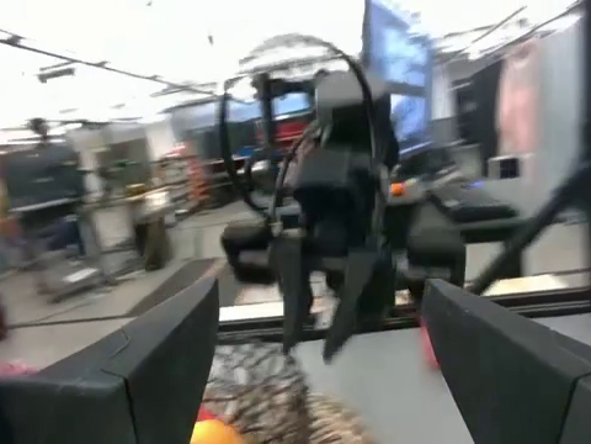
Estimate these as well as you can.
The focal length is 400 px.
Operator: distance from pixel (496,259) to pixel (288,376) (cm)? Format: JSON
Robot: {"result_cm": 38.8}
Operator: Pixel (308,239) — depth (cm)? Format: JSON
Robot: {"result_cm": 31.0}
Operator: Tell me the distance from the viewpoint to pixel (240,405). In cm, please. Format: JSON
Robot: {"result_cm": 47.3}
